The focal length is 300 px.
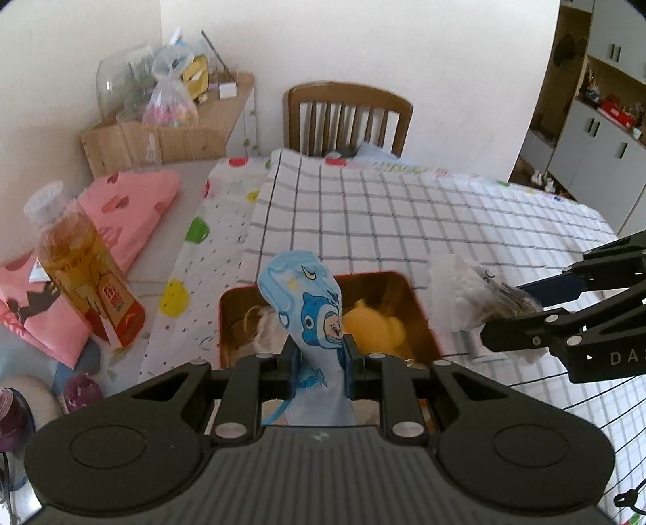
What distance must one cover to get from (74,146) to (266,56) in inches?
29.53

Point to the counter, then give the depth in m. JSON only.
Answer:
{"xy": [403, 218], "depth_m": 0.455}

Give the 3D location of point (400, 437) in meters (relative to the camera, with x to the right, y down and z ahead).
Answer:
(0.017, 0.036, 0.056)

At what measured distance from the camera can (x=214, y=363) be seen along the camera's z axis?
0.922ft

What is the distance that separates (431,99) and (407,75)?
151 millimetres

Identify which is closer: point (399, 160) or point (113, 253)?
point (113, 253)

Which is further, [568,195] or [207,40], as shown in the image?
[568,195]

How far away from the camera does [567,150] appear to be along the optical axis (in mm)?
1830

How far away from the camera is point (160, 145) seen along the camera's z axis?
20.10 inches

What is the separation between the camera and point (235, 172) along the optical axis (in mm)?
518

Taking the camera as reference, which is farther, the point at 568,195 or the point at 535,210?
the point at 568,195

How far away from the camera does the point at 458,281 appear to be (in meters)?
0.148

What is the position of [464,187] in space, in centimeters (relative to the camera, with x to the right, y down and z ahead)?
(29.1, -16.5, 54.3)

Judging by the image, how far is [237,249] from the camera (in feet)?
1.279

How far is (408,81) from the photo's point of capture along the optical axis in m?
0.990

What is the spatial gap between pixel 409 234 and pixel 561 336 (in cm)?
33.9

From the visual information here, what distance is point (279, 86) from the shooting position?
98.7 centimetres

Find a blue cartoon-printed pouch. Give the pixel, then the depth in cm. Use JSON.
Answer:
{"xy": [311, 311], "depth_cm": 13.6}

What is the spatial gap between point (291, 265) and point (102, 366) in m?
0.274
